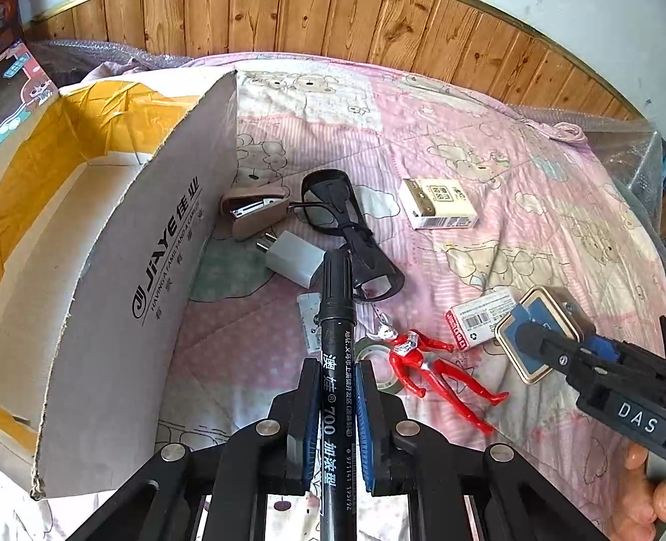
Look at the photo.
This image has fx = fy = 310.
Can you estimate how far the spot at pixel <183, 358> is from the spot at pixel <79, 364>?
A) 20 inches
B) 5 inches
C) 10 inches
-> B)
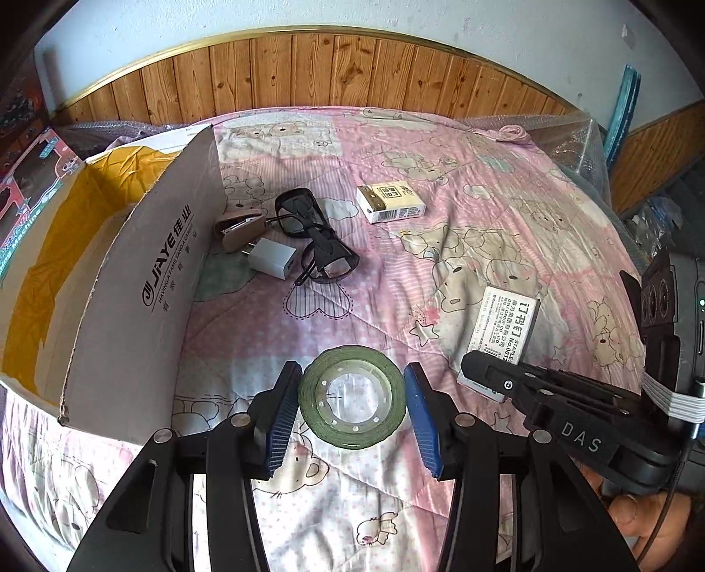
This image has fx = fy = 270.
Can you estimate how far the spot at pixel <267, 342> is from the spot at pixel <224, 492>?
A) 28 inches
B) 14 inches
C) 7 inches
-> C)
